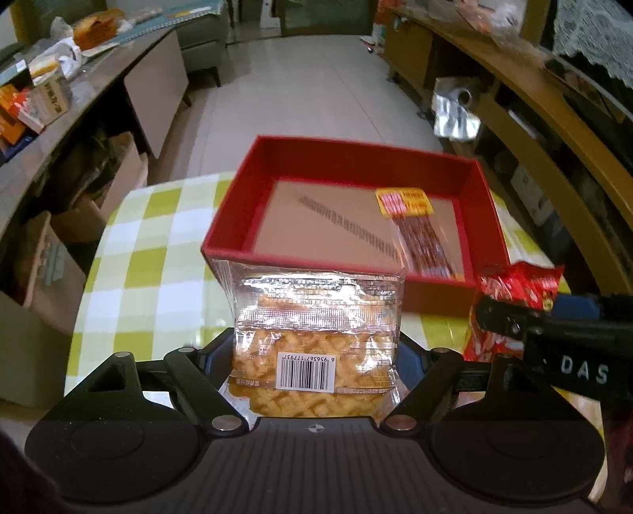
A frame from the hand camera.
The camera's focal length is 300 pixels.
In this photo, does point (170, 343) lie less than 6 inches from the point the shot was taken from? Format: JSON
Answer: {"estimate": false}
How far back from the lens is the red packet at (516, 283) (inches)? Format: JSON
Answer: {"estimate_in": 5.8}
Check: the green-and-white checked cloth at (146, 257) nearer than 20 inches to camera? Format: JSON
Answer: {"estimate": true}
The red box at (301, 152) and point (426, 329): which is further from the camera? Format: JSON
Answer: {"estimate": "red box at (301, 152)"}
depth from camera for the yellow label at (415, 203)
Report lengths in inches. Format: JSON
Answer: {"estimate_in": 14.0}
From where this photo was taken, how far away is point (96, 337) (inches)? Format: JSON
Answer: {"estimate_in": 10.5}
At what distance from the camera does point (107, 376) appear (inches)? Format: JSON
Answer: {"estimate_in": 2.8}
